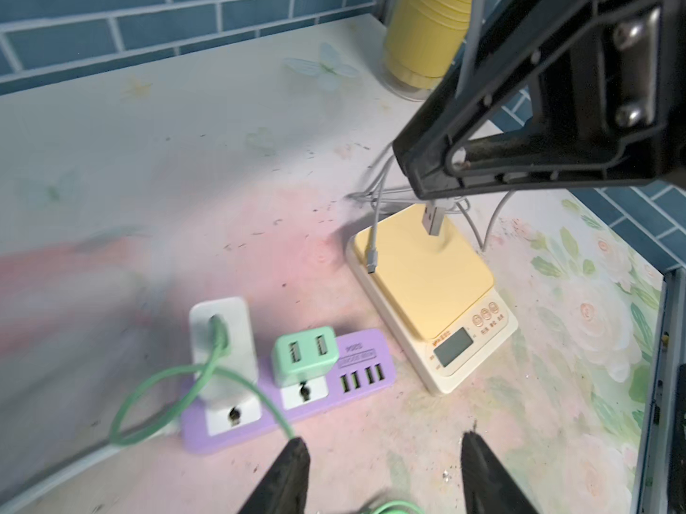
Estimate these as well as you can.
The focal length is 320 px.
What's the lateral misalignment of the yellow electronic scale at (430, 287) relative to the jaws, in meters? right by 0.046m
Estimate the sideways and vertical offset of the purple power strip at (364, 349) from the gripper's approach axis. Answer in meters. left by 0.017m; down by 0.099m
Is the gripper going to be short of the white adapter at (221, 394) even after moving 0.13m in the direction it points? no
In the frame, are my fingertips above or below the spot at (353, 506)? above
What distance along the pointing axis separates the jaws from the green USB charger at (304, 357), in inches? 3.8in
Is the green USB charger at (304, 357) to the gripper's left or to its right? left
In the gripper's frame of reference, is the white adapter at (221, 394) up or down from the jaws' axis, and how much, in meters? down by 0.063m
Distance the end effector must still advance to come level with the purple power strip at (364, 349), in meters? 0.146m
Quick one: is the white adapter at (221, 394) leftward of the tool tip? yes
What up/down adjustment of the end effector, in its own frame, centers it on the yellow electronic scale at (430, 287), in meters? down by 0.082m
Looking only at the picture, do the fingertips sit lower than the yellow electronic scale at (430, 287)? yes
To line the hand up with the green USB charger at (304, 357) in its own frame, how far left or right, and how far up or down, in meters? left by 0.052m; down by 0.061m
